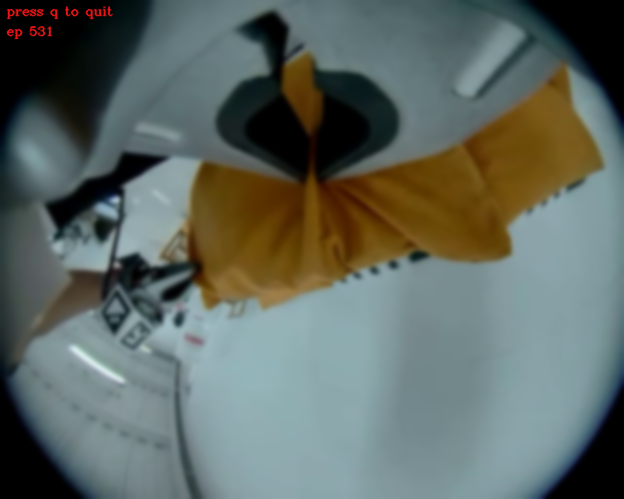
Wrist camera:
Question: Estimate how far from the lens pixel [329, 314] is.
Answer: 558 mm

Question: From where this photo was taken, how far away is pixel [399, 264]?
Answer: 425 mm

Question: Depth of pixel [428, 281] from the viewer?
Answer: 355 mm

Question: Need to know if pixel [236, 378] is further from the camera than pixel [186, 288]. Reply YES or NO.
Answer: YES

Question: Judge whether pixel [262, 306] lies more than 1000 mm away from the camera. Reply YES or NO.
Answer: NO

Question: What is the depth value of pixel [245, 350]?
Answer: 849 mm

